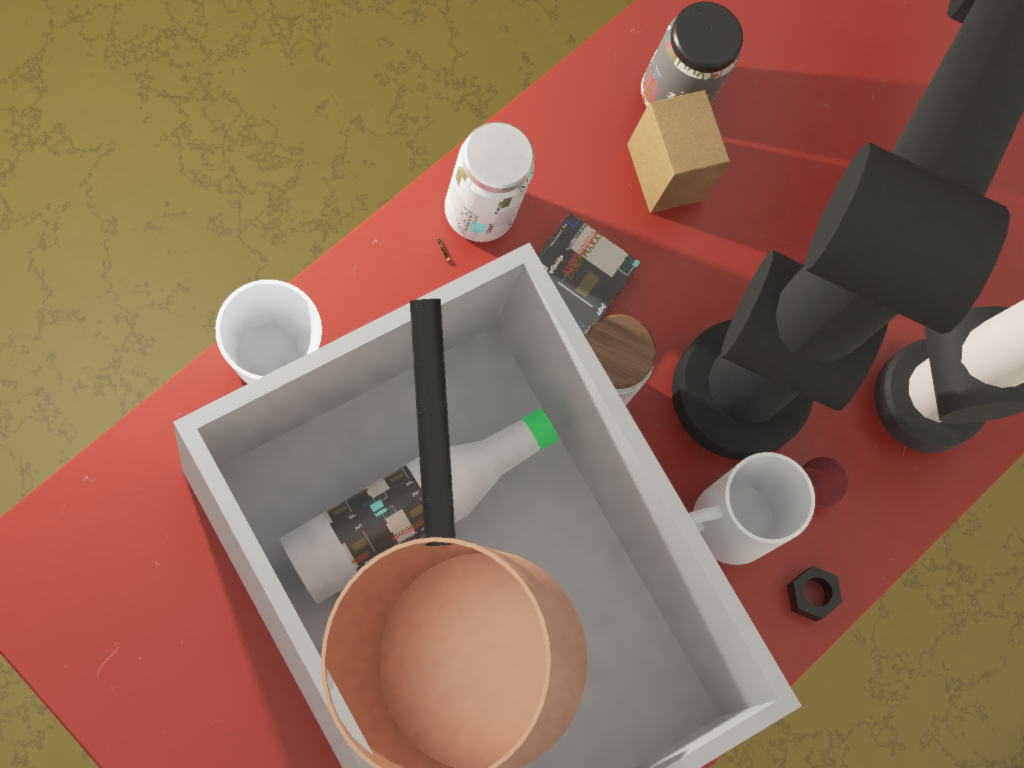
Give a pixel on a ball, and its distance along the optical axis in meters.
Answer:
(827, 480), 1.463 meters

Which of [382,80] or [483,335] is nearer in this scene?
[483,335]

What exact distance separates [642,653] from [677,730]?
0.222 feet

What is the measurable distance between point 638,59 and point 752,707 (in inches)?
23.40

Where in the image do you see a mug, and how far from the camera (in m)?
(758, 505), 1.489 m

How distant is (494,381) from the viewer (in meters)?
1.485

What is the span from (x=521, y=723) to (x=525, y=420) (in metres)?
0.251

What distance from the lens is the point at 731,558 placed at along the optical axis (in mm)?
1453

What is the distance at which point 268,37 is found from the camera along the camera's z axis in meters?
2.381

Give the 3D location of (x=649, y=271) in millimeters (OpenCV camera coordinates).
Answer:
(120, -98, 1533)

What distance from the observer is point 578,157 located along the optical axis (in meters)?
1.551

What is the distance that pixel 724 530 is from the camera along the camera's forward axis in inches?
55.25

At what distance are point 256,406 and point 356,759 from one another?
0.885 ft

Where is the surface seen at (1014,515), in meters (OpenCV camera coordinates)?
(0.673, 0.176, 2.358)

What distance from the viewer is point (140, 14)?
236.4 cm

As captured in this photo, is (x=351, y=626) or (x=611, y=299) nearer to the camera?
(x=351, y=626)

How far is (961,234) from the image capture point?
107.8cm

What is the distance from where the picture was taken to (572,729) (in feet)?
4.658

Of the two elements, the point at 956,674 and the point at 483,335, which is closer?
the point at 483,335
